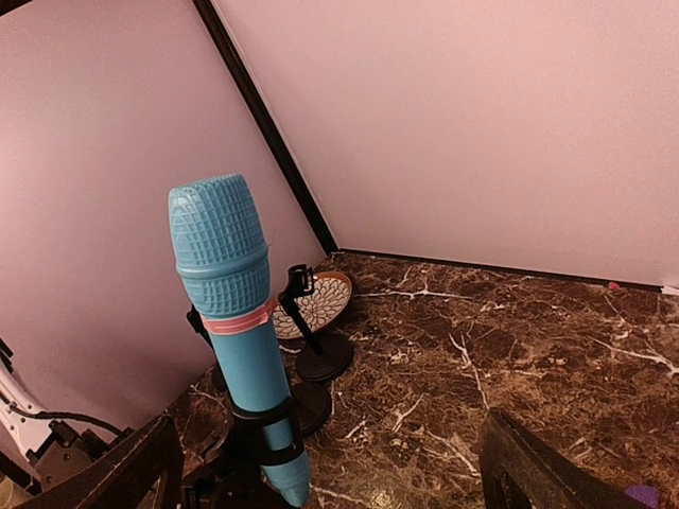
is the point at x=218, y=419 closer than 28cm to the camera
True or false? false
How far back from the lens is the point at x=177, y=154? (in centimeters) Depth: 74.8cm.
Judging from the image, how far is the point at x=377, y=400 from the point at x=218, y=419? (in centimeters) I'd say 31.8cm.
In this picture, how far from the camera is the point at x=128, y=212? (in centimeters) The camera is 68.8cm from the point at x=128, y=212.
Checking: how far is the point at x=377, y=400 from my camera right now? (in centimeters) It's roughly 52.4cm from the lens.
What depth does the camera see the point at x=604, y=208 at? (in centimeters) Approximately 44.6cm.
